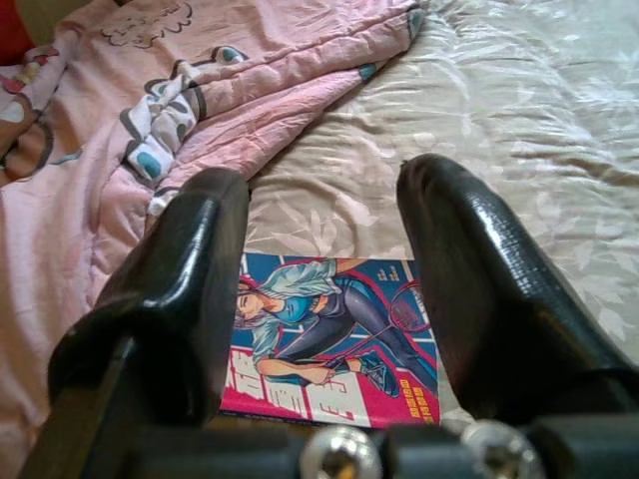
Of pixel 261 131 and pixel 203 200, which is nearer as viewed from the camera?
pixel 203 200

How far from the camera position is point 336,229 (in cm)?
42.8

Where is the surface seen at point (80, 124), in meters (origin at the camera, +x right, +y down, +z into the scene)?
(-0.290, -0.138, 0.492)

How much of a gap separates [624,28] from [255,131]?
0.649m

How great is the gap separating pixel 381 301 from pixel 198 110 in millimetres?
333

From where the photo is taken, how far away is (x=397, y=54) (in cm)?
63.4

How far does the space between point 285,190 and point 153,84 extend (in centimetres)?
27.5

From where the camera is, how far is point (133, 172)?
1.274ft

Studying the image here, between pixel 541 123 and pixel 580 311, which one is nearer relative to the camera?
pixel 580 311

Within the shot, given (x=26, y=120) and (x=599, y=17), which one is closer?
(x=26, y=120)

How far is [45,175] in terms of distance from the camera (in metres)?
0.380

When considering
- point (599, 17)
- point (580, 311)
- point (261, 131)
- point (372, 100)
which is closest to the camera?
point (580, 311)

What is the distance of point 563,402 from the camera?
0.204ft

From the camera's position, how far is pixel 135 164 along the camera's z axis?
393 mm

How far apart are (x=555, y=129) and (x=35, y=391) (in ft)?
2.037

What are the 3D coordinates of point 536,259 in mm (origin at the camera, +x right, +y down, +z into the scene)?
(35, 4, 62)

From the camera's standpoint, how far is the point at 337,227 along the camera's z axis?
16.92 inches

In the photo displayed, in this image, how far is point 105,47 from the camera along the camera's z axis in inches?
25.41

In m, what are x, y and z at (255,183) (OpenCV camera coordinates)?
(-0.072, -0.062, 0.474)

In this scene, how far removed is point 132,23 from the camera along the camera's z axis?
0.691m

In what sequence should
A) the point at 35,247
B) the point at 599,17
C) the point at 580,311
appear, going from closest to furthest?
the point at 580,311 < the point at 35,247 < the point at 599,17

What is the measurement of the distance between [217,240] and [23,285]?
32.0cm

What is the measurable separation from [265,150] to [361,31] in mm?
267
